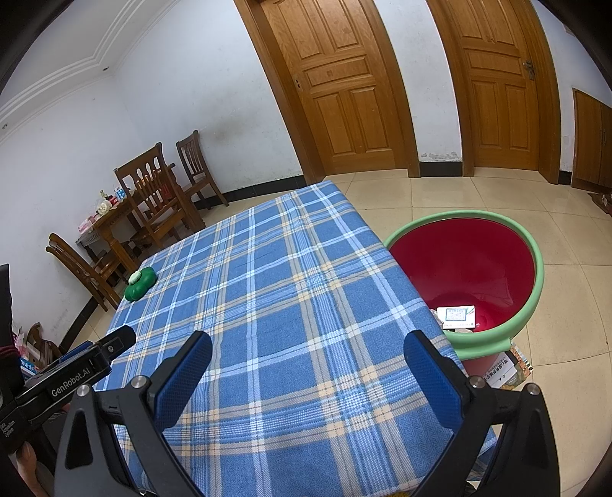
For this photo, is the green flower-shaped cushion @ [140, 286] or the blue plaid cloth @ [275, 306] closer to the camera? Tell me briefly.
The blue plaid cloth is closest.
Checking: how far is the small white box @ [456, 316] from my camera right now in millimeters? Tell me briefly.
Somewhere near 415 millimeters.
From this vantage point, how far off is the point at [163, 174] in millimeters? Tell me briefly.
1347 millimeters, roughly.
